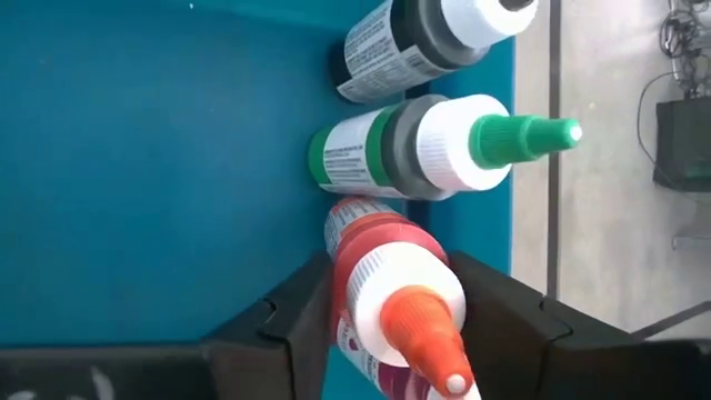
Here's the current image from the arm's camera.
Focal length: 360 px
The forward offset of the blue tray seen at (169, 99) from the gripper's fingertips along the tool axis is 6 cm.
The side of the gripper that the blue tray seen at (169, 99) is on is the left.
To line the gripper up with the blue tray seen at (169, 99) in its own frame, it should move 9 cm to the left and 4 cm up.
